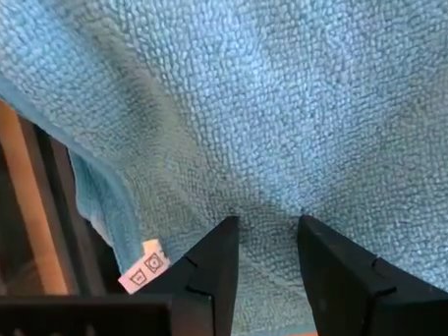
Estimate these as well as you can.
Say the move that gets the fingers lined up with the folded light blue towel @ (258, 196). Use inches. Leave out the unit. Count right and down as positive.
-0.1, -0.5
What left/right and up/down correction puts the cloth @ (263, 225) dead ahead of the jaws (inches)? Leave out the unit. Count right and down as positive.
0.0, -0.1
